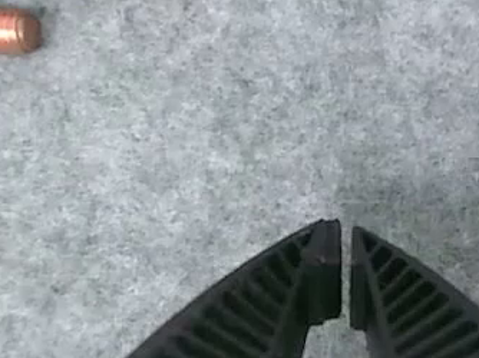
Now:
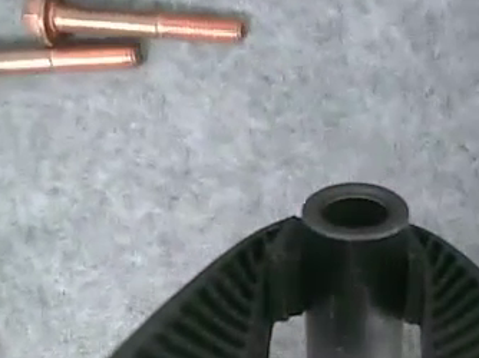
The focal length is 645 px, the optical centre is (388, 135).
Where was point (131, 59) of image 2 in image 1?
[17, 36]
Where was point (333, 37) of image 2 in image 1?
[364, 19]
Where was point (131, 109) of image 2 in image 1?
[9, 125]
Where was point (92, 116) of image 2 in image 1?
out of view
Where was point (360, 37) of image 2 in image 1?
[410, 21]
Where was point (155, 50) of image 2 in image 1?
[64, 26]
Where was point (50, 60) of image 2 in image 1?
out of view
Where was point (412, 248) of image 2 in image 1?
on the gripper
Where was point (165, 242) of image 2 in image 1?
out of view
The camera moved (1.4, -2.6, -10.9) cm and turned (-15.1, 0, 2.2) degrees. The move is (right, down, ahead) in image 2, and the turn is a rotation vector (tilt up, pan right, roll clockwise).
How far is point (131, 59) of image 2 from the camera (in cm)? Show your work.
In image 1: (17, 36)
Lens distortion: small
With the camera's turn undone = (17, 36) rotated by (15.1, 0, -2.2) degrees = (-19, -134)
Parallax in y = -134 − 59 = -193 px
Pixels from centre = -134 − 135 = -269 px
Depth = (focal length × move down − pixels from centre × move ahead) ÷ parallax = (645 × (-2.6) − (-269) × (-10.9)) ÷ (-193) = (-1677 − 2932.1) ÷ (-193) = -4609.1 ÷ (-193) = 23.9 cm
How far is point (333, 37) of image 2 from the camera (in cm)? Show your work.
In image 1: (364, 19)
Lens distortion: small
With the camera's turn undone = (364, 19) rotated by (15.1, 0, -2.2) degrees = (354, -169)
Parallax in y = -169 − 37 = -206 px
Pixels from centre = -169 − 135 = -304 px
Depth = (focal length × move down − pixels from centre × move ahead) ÷ parallax = (645 × (-2.6) − (-304) × (-10.9)) ÷ (-206) = (-1677 − 3313.6) ÷ (-206) = -4990.6 ÷ (-206) = 24.2 cm
